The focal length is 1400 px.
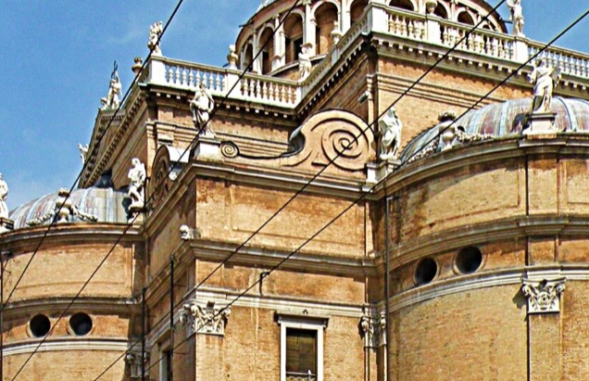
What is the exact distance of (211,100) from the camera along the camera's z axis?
3588 centimetres

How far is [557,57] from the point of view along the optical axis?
3808 cm

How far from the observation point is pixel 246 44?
49226 mm

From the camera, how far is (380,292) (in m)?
31.9

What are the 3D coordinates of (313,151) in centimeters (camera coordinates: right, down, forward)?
(45, -91, 3299)

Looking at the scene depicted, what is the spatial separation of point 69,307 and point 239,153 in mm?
6456

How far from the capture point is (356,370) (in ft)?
104

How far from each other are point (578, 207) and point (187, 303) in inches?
341

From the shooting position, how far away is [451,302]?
29996mm

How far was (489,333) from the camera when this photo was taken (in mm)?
29209

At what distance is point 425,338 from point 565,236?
3.83m

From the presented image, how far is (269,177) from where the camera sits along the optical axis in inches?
1253

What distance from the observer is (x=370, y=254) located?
32158 millimetres

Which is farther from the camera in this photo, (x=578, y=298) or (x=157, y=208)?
(x=157, y=208)

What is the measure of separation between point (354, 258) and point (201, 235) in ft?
11.8

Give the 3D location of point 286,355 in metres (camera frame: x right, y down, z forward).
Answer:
(-0.17, 3.66, 31.25)

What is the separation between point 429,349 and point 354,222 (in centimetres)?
379

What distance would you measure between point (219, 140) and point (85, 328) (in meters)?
6.73

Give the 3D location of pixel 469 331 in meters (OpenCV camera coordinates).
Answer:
(3.68, 2.97, 29.48)

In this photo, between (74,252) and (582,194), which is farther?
(74,252)
